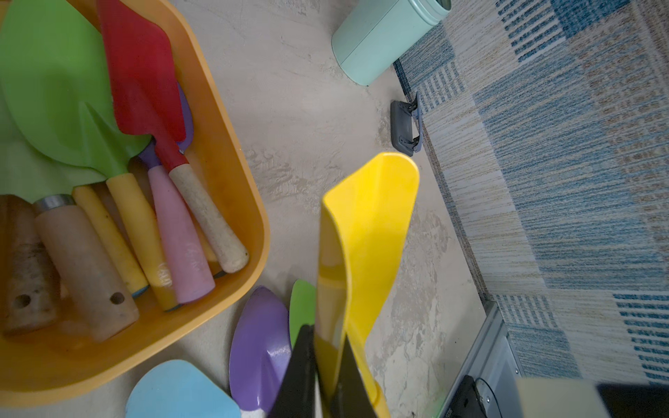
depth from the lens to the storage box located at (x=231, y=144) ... 19 centimetres
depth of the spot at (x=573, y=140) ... 39 centimetres
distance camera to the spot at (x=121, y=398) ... 16 centimetres
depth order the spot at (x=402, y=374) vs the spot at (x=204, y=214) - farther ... the spot at (x=402, y=374)
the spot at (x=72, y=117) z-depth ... 15 centimetres
